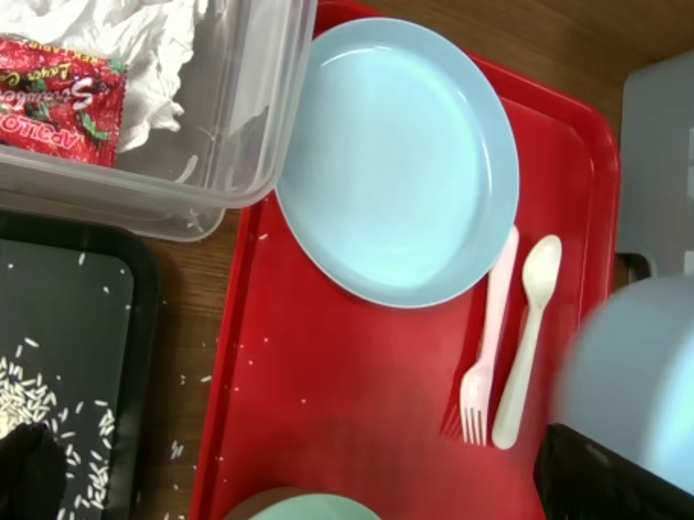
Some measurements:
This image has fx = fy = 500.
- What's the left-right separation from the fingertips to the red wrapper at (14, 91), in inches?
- Left: 5.0 in
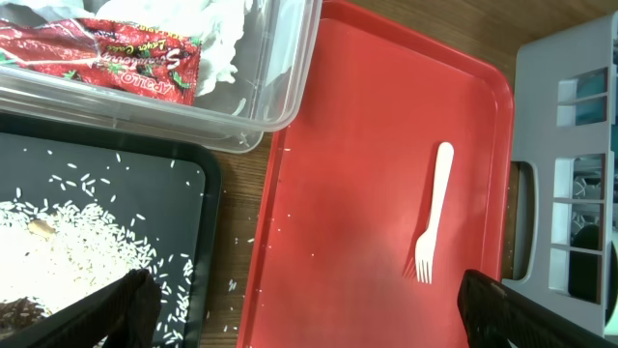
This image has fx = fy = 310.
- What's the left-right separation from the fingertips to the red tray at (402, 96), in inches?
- Right: 4.0 in
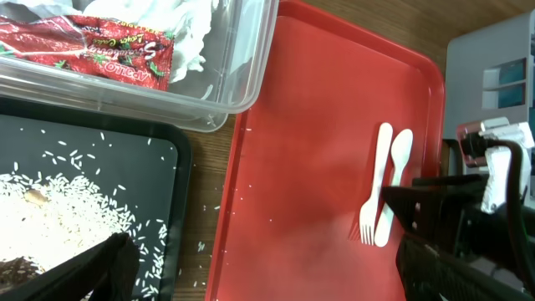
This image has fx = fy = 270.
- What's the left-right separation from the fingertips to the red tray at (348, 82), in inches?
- Right: 4.0 in
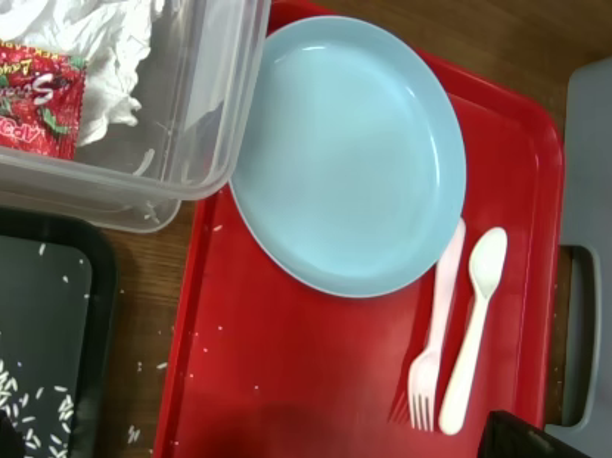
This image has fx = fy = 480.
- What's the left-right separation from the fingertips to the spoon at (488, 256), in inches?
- Right: 7.1 in
